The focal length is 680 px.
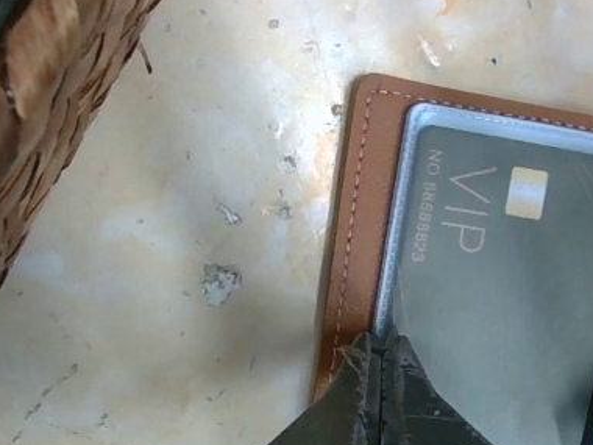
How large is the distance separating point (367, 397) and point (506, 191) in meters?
0.07

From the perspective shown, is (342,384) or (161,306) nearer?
(342,384)

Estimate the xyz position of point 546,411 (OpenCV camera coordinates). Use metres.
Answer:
(0.059, 0.044, 0.150)

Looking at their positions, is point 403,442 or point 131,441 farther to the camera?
point 131,441

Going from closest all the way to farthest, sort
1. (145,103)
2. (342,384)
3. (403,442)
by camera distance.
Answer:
1. (403,442)
2. (342,384)
3. (145,103)

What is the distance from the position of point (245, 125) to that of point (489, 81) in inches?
2.32

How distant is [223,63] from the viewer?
14.1cm

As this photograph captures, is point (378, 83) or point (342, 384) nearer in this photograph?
point (342, 384)

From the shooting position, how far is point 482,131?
14.7 cm

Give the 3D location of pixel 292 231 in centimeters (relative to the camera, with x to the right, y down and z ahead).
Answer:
(0.0, 0.2, 14.7)

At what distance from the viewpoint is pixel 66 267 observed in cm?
13.6

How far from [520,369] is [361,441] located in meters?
0.08

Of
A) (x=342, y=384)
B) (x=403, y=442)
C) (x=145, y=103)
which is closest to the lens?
(x=403, y=442)

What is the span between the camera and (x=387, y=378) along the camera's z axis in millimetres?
114

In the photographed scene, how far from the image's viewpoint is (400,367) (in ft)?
0.39

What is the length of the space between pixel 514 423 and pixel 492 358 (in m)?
0.02

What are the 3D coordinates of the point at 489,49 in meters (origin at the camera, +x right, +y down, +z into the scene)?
(0.046, -0.041, 0.157)

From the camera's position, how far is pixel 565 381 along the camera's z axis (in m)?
0.15

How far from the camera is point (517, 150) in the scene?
147 mm

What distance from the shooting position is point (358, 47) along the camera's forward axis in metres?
0.15

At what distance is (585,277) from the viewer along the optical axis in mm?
149

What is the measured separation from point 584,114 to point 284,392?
0.10 meters

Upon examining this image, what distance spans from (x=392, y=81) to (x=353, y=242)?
3.7cm
